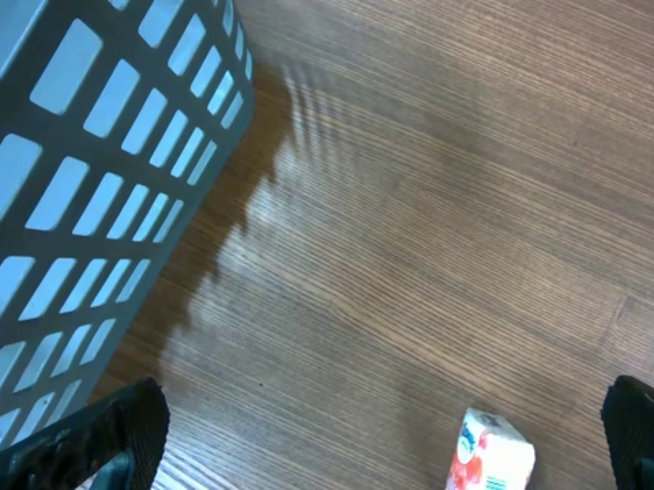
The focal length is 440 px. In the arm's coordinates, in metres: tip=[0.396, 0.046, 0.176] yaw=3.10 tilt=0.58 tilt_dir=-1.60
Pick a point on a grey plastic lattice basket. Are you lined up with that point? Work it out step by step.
Grey plastic lattice basket: pixel (104, 97)
Going straight down, the gripper lands at: (388, 336)
Gap right in the picture: about -0.093 m
Gap up in the picture: about 0.087 m
Picture right, in the arm's axes = (cos(yaw), sin(yaw)) = (cos(3.10), sin(3.10)) = (-0.999, 0.042)
Picture up, in the arm's axes = (-sin(yaw), cos(yaw)) = (-0.042, -0.999)
Move = gap right * picture right + gap up * picture up = -0.093 * (-0.999, 0.042) + 0.087 * (-0.042, -0.999) = (0.089, -0.091) m
New position = tip + move = (0.396, 0.046) + (0.089, -0.091) = (0.485, -0.045) m
Distance to move = sqrt(0.089^2 + (-0.091)^2) = 0.127 m
Lined up (within 0.02 m)? 0.127 >= 0.02, so no
